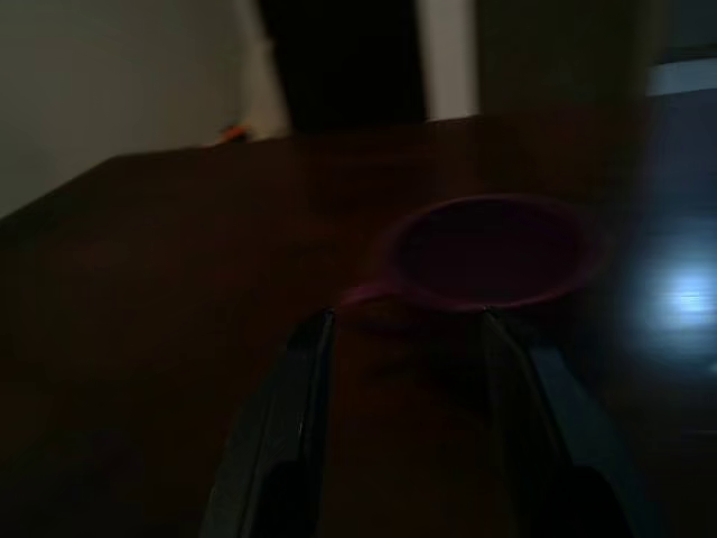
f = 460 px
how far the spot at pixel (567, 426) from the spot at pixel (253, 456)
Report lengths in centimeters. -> 4.8 cm
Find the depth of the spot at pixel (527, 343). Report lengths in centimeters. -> 8.7 cm
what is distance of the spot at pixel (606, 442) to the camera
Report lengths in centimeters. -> 7.0 cm
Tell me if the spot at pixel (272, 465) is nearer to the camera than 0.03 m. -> no
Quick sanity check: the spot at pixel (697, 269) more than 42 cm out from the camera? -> no
